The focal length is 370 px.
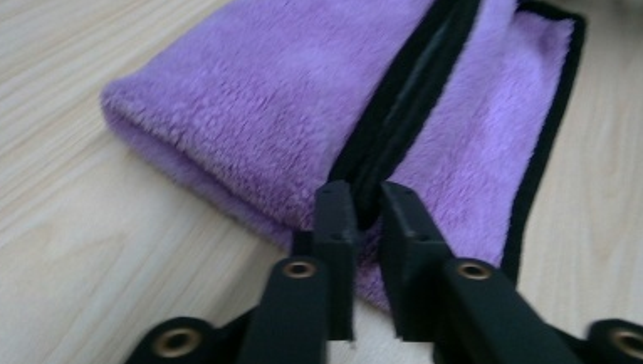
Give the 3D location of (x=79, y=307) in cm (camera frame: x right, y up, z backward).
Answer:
(-7.6, -4.0, -11.5)

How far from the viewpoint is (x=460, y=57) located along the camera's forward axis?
167mm

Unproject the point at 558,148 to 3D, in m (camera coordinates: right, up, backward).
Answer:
(0.122, 0.017, -0.184)

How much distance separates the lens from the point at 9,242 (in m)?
0.120

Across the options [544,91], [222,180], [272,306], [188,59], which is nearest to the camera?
[272,306]

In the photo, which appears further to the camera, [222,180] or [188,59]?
[188,59]

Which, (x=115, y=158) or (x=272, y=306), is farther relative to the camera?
(x=115, y=158)

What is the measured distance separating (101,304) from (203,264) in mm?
33

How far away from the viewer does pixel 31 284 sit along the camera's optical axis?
0.115 metres

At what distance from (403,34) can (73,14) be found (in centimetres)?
15.5

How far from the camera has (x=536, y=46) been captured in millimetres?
210

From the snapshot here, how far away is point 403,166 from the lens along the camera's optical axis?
0.407 feet

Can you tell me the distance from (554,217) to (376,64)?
0.350 ft

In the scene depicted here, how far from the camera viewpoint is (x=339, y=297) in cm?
7.6

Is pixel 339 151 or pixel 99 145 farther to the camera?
pixel 99 145

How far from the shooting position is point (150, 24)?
177mm

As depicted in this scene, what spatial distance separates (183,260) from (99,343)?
1.31 inches

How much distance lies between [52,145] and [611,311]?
0.230 meters

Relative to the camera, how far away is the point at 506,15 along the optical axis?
0.611ft

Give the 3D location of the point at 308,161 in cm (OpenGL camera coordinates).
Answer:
(-0.4, 0.6, -11.1)

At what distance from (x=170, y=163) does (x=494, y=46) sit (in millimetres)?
158

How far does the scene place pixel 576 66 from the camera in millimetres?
207

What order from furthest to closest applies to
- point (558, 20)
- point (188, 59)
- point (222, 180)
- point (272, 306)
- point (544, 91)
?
point (558, 20), point (544, 91), point (188, 59), point (222, 180), point (272, 306)
